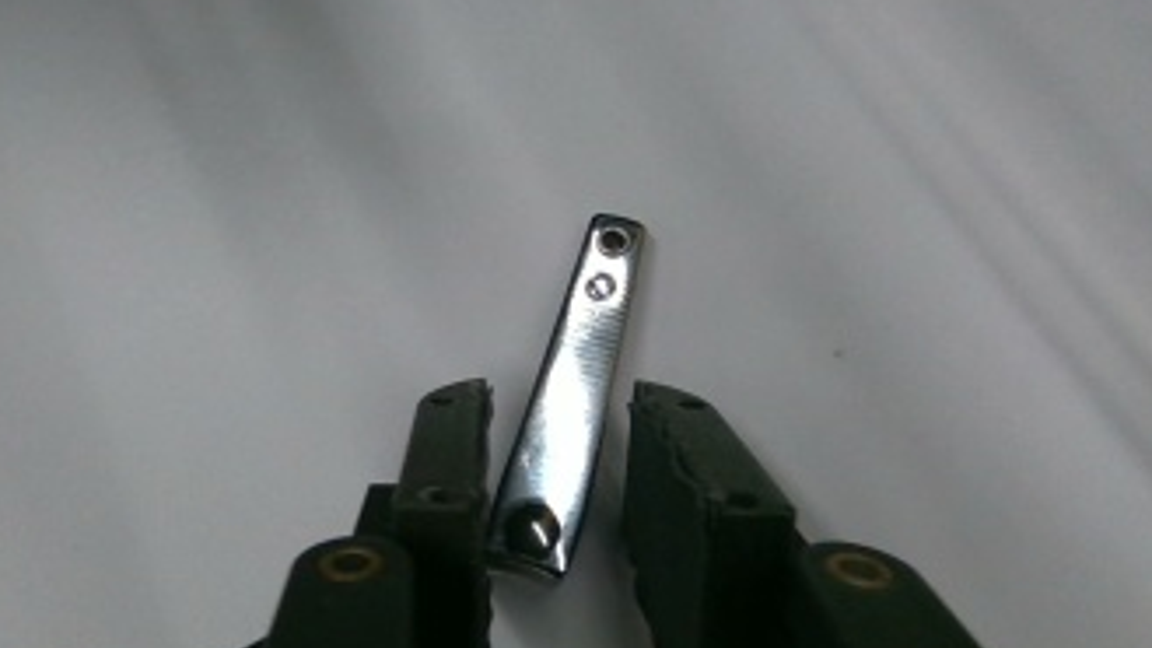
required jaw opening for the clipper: 0.4in
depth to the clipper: 4.3in
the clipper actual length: 2.2in
